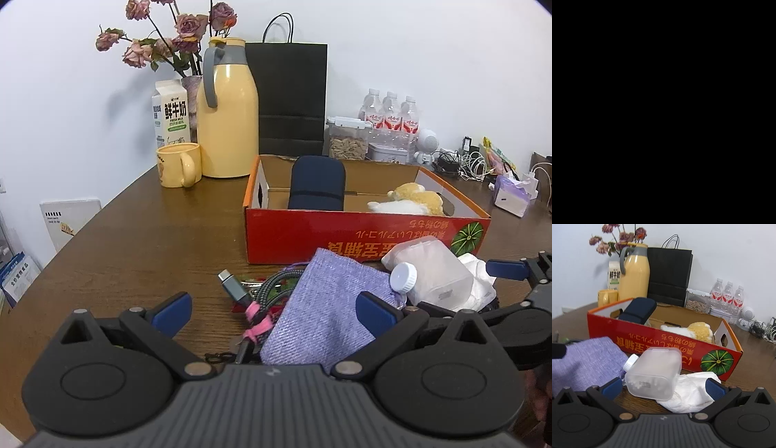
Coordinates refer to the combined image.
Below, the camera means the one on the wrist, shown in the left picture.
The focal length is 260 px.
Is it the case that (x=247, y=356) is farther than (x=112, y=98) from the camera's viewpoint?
No

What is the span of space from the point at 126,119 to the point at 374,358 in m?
0.904

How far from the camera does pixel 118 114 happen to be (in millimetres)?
679

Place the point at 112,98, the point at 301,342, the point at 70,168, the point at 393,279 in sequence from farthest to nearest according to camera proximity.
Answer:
the point at 70,168
the point at 112,98
the point at 393,279
the point at 301,342

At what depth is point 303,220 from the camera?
253 millimetres

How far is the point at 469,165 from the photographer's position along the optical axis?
0.667 meters

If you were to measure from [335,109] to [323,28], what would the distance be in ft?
0.857

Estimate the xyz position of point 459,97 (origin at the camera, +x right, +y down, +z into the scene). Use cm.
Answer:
(63.9, -45.8, 62.6)

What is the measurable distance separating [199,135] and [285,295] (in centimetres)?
44.0

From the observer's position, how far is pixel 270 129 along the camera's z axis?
0.622m

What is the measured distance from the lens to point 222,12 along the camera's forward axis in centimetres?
40.5

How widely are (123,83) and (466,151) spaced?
1177 millimetres

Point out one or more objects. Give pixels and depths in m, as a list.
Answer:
- purple pouch (321, 310): 0.181 m

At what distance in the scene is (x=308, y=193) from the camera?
1.033ft

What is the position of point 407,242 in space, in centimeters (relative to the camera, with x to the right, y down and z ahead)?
(14.8, 1.3, 26.0)

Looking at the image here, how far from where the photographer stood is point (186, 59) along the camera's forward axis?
51.5 cm

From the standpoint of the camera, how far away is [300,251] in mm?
275

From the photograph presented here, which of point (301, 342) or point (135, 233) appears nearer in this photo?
point (301, 342)
